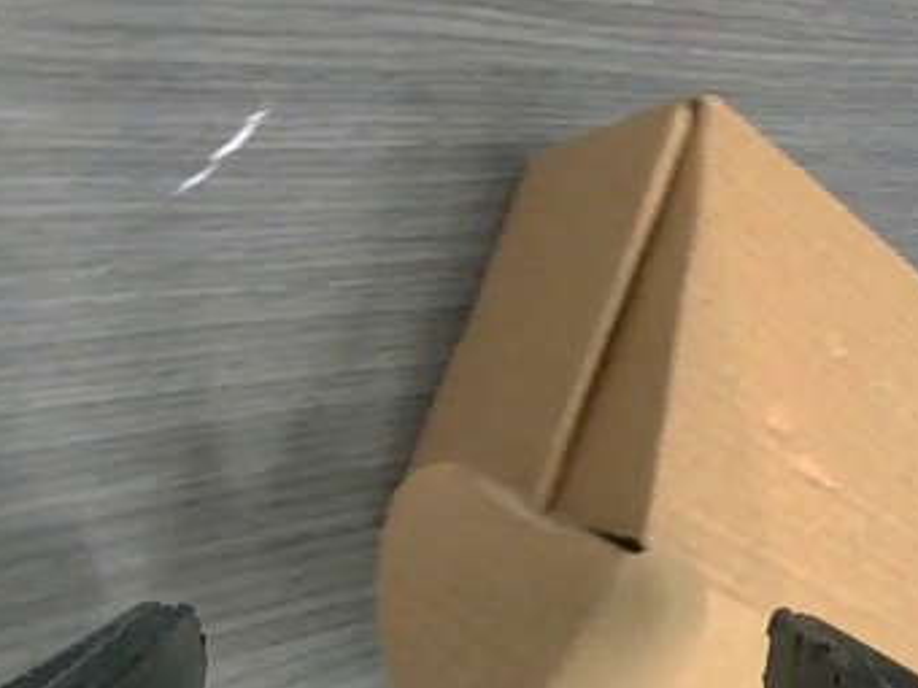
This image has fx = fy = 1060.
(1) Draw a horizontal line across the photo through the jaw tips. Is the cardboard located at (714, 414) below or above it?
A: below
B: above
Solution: B
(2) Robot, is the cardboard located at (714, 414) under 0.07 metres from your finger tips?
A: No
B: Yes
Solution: B
